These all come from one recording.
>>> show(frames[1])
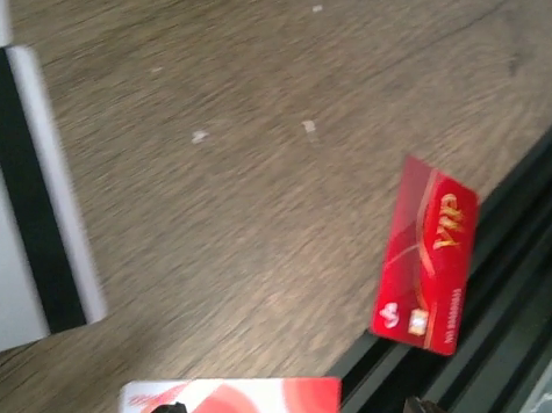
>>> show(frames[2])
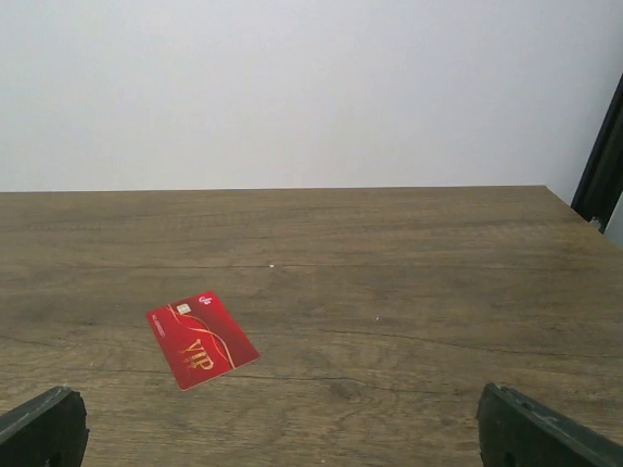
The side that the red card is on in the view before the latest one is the right.
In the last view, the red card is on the left.
